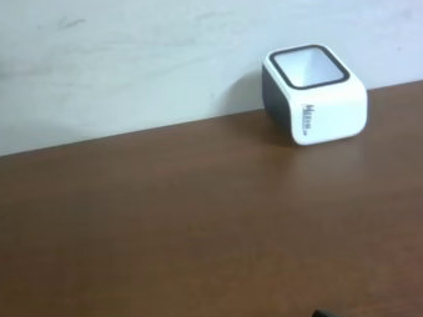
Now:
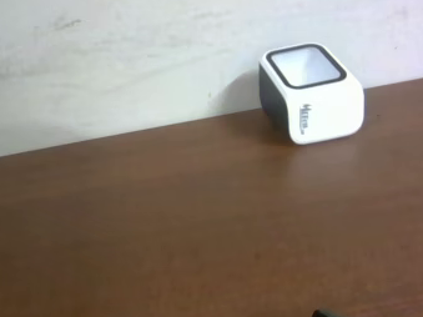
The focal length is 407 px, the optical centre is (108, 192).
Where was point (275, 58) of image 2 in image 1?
[278, 58]
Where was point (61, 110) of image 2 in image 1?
[64, 110]
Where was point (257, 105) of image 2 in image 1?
[260, 106]
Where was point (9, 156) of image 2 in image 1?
[11, 155]
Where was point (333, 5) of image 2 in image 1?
[337, 6]
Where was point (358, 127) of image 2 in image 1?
[361, 129]
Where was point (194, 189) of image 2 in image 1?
[196, 189]
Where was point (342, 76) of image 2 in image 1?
[345, 77]
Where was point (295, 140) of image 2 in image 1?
[297, 141]
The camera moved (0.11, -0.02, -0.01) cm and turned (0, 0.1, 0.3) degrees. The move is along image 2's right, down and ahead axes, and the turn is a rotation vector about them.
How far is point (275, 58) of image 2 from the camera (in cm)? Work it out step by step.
In image 1: (278, 58)
Lens distortion: small
Corrected for the turn = (278, 58) rotated by (0, -0.1, -0.3) degrees = (276, 57)
Parallax in x = 276 - 275 = 1 px, too small to triangulate
Estimated depth ≈ 52.6 cm
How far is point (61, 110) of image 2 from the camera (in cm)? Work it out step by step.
In image 1: (64, 110)
Lens distortion: small
Corrected for the turn = (64, 110) rotated by (0, -0.1, -0.3) degrees = (63, 110)
Parallax in x = 63 - 61 = 2 px, too small to triangulate
Estimated depth ≈ 61.4 cm
